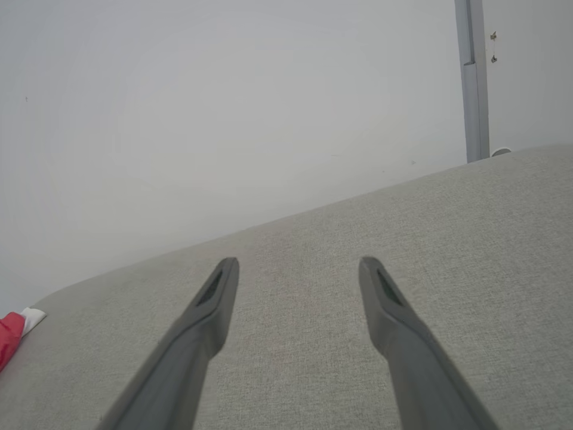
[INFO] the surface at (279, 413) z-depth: 9 inches
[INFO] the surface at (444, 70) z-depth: 20 inches
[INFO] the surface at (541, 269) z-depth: 9 inches
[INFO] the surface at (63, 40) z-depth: 20 inches
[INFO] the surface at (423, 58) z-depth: 19 inches
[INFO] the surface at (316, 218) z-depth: 17 inches
